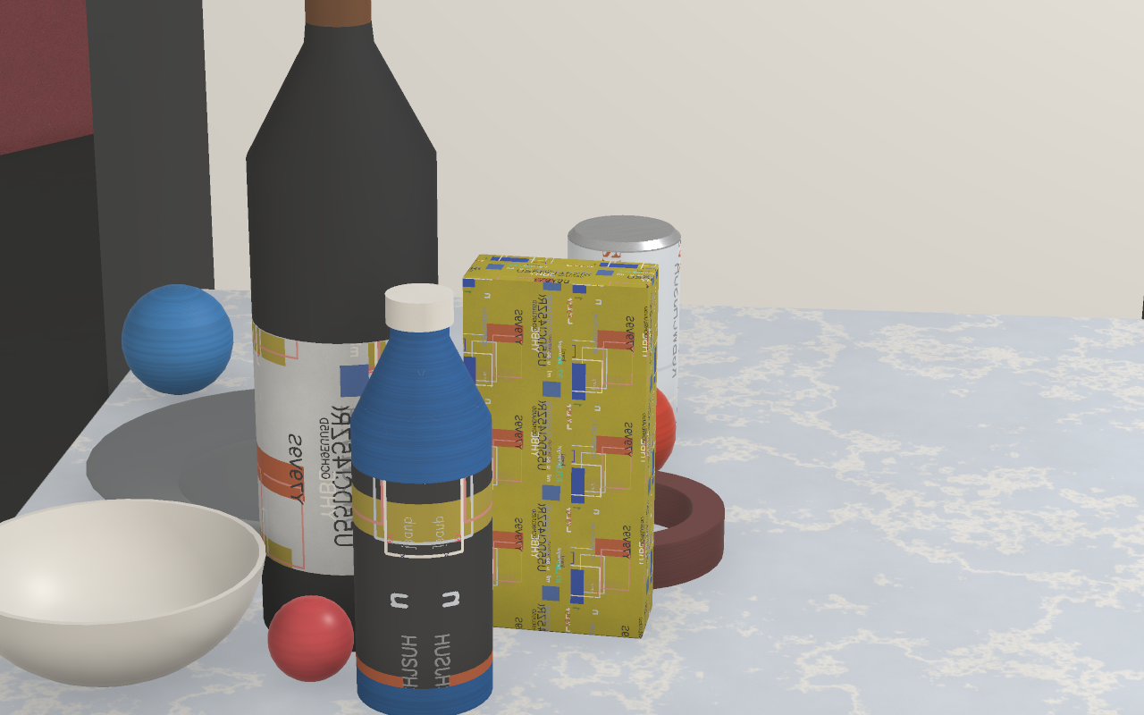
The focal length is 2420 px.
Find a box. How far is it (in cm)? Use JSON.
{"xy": [567, 437], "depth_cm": 114.3}
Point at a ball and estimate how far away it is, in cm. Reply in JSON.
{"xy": [177, 339], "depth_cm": 145.5}
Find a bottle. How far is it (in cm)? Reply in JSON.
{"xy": [327, 284], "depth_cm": 109.5}
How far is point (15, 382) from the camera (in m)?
3.983
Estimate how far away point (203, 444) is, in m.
1.396
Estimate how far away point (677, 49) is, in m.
1.730
